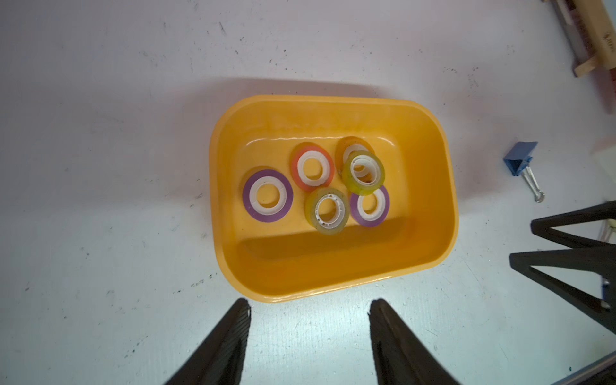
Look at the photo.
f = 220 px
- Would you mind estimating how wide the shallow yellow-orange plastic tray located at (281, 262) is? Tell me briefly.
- The shallow yellow-orange plastic tray located at (281, 262) is roughly 16.4 cm across.
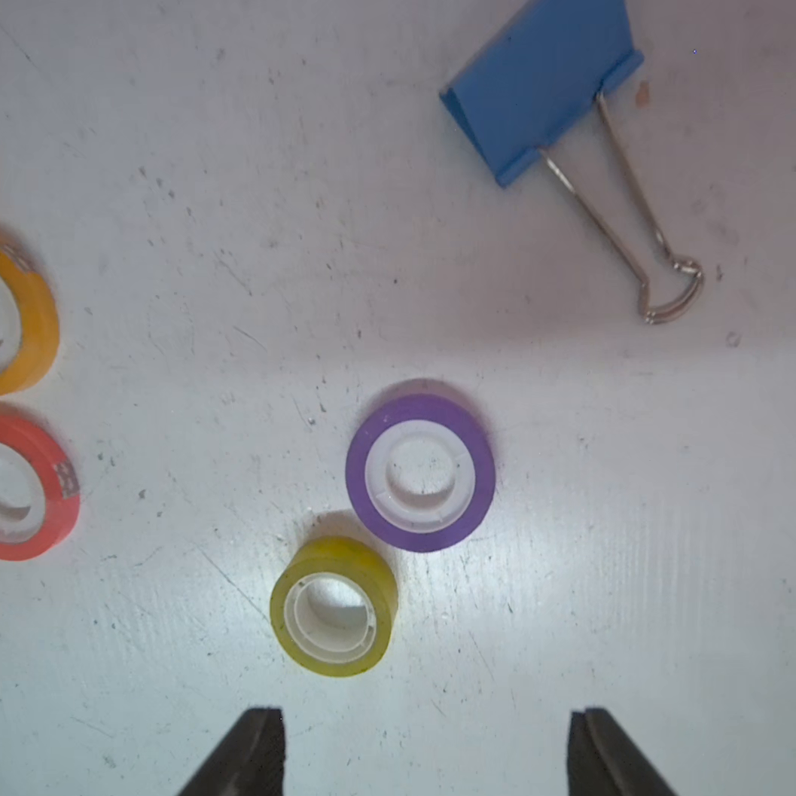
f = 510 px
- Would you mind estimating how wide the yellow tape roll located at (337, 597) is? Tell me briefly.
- The yellow tape roll located at (337, 597) is roughly 4.5 cm across.
